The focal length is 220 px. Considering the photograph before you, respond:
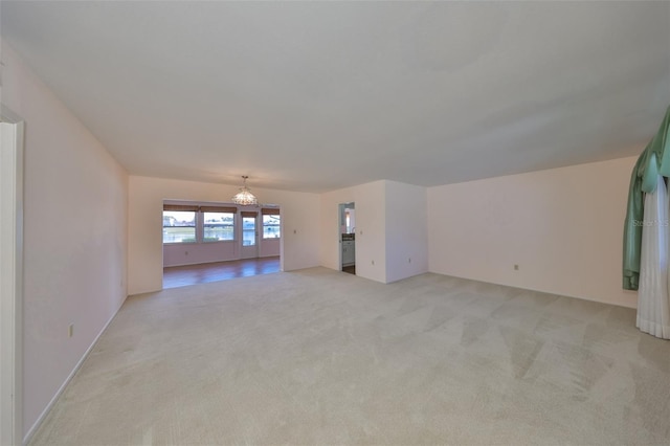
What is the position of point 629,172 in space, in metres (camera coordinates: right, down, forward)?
(4.56, -0.79, 3.45)

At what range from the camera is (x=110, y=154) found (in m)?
3.16

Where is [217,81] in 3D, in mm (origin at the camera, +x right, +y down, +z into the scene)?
(-834, -1004, 1578)

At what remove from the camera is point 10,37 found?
3.94 feet

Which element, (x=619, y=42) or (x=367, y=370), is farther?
(x=367, y=370)

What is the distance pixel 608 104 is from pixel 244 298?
16.9ft

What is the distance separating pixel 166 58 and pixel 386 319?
3403 mm

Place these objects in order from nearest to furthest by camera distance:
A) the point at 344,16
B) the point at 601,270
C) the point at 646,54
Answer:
1. the point at 344,16
2. the point at 646,54
3. the point at 601,270

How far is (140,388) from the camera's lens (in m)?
1.80

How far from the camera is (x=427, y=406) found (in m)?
1.62

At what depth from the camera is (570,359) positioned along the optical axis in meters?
2.15

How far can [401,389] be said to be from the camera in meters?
1.79

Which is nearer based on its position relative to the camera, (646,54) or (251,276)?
(646,54)

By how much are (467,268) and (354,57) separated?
5.45 meters

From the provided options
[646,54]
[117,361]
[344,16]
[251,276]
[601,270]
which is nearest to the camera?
[344,16]

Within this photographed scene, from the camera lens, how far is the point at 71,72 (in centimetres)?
149

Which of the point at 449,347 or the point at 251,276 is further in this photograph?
the point at 251,276

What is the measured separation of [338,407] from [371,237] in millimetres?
3965

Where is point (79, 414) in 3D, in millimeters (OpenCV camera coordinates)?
(-1794, 1339, 1562)

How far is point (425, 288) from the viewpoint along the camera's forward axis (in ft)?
15.0

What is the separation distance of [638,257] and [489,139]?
2.63m

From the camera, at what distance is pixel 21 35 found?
3.90 feet

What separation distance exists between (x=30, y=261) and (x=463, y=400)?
3.18 meters
